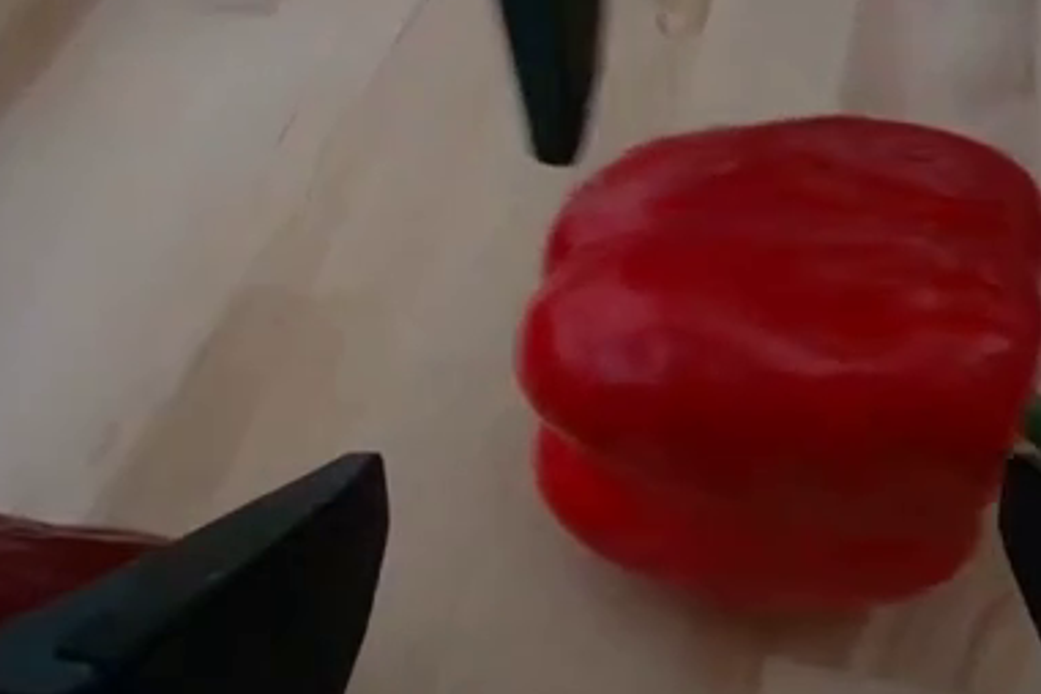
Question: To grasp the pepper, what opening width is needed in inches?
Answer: 3

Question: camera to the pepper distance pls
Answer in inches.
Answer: 5

